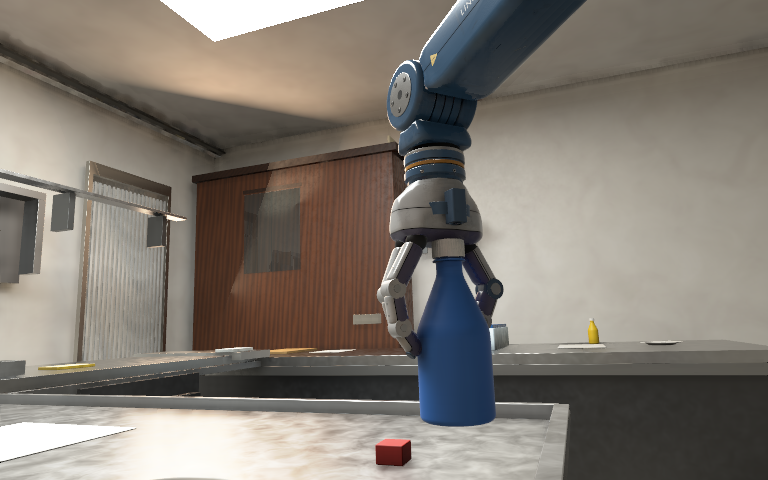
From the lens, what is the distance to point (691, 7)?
10.822 ft

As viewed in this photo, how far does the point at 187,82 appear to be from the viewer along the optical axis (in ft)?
13.272

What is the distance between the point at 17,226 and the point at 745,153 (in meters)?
5.238

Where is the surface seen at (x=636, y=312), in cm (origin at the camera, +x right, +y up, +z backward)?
(194.0, -55.7, -387.3)

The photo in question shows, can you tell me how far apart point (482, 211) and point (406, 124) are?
402.1 cm

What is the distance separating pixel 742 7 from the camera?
10.887 feet

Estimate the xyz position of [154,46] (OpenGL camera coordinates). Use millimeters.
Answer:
(-1604, 1352, -3523)

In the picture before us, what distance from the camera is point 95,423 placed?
1.162m

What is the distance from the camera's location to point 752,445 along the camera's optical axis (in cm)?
242.9

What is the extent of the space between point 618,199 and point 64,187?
12.741 ft

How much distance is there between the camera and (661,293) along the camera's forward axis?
383.2cm

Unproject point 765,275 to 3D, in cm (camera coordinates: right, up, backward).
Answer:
(273.7, -25.5, -361.6)

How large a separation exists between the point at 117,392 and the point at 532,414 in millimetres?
2023

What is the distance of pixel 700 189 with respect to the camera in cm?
384.1

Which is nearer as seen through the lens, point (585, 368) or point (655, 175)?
point (585, 368)

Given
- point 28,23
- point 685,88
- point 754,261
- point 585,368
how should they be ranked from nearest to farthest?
point 585,368 → point 28,23 → point 754,261 → point 685,88

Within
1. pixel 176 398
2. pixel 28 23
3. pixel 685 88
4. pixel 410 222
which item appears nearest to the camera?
pixel 410 222

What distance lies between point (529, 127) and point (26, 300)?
4.100m

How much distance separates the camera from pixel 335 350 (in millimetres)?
3955

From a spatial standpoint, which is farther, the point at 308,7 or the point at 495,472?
the point at 308,7

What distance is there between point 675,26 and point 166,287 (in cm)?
458.6

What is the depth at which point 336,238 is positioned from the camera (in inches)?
172.75

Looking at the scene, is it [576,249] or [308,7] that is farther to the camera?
[576,249]
